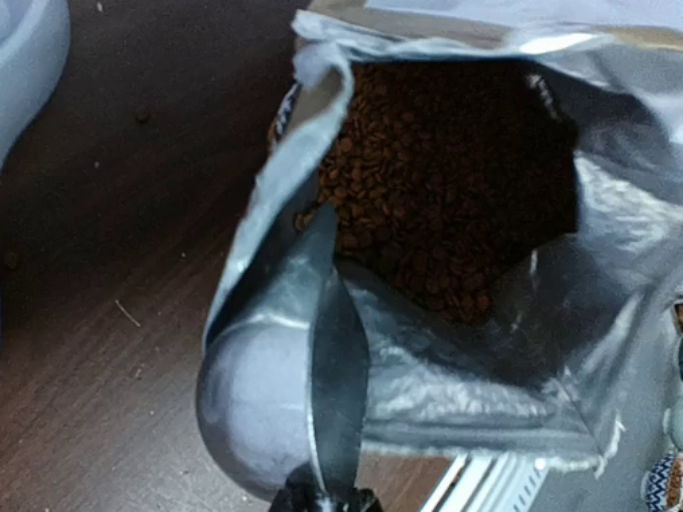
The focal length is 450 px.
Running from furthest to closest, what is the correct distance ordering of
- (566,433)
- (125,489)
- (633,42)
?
(125,489) > (566,433) > (633,42)

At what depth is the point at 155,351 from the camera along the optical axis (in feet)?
0.724

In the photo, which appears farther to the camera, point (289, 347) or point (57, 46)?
point (57, 46)

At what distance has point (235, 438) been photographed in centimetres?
9.3

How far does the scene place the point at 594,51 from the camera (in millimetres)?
86

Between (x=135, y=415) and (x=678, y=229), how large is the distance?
9.81 inches

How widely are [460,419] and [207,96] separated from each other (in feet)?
0.769

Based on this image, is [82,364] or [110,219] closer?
[82,364]

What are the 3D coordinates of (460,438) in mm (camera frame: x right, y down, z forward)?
(39, 59, 136)

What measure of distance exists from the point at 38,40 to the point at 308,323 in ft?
0.651

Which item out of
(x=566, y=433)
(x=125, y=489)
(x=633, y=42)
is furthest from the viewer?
(x=125, y=489)

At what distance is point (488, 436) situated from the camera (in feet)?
0.441

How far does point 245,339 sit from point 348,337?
0.032 meters

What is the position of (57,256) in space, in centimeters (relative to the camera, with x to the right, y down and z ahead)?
(-14.5, -0.1, 20.0)

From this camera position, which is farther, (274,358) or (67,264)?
(67,264)

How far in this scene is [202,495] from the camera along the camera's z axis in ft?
0.712

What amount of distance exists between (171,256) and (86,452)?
115 mm

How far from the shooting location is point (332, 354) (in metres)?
0.110

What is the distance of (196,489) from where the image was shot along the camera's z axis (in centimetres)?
21.6

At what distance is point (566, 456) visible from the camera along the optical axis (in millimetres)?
126

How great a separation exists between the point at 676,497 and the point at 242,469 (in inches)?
29.96

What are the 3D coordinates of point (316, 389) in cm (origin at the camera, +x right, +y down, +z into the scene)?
(-0.5, 3.0, 9.8)

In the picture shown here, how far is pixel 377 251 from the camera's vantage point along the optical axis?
0.301 metres
